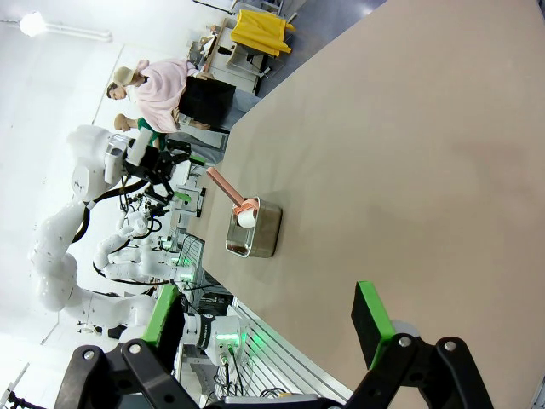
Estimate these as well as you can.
the surface at x=358, y=215 depth from viewpoint (centimetres) = 41
viewer distance to the surface at x=399, y=45 (centimetres) = 39
the surface at x=339, y=336 distance from lens (centimetres) = 38
